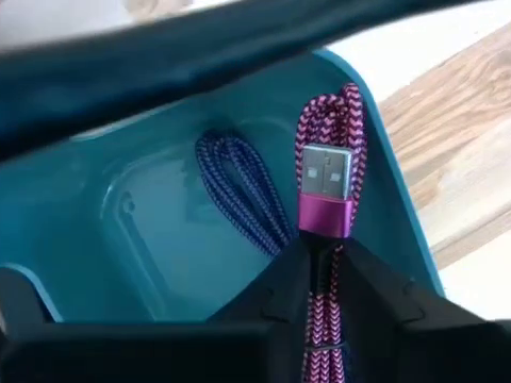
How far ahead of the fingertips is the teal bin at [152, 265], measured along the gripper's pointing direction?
~6.7 centimeters
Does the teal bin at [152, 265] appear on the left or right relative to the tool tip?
left
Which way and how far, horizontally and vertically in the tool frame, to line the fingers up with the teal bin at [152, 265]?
left by 8.7 centimeters, down by 4.5 centimeters
